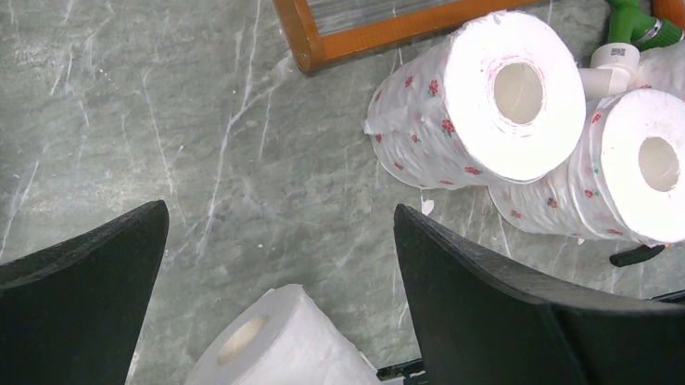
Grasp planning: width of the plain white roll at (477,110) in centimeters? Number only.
10.4
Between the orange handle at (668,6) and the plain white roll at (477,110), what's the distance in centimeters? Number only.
37.7
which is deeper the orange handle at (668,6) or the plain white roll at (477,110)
orange handle
